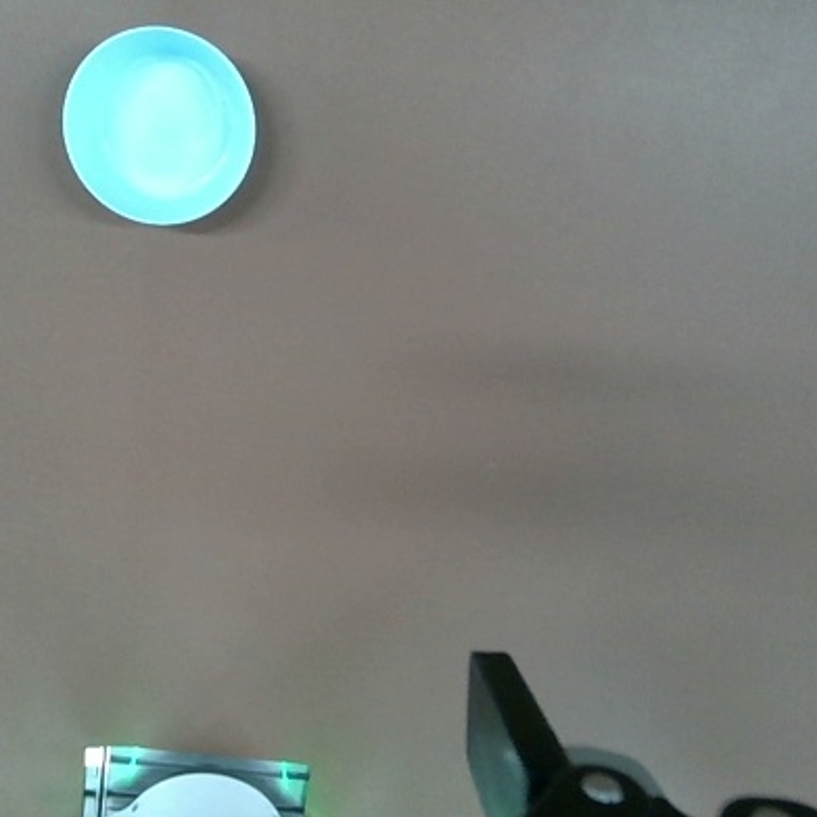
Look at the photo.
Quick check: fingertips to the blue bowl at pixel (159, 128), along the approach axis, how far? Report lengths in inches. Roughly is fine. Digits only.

16

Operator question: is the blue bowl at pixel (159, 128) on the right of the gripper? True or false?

false

